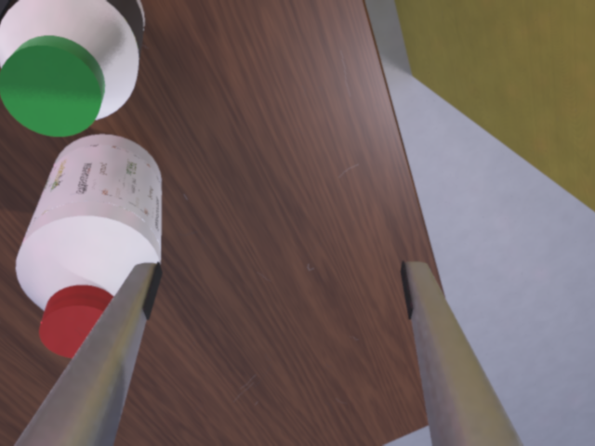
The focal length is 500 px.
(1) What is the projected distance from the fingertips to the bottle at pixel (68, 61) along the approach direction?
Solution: In the gripper's forward direction, the gap from the tips to the bottle at pixel (68, 61) measures 5.0 cm.
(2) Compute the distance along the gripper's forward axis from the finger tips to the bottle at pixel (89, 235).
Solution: The approach-axis offset between the TCP and the bottle at pixel (89, 235) is 5.7 cm.
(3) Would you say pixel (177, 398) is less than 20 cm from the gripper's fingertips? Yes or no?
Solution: No
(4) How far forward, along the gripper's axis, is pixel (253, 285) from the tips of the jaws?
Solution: To be level with pixel (253, 285), the gripper must still advance 15.0 cm.
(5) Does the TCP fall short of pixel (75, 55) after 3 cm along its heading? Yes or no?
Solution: Yes
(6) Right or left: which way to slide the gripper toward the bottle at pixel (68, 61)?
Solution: Relative to my fingers, the bottle at pixel (68, 61) is on my left.
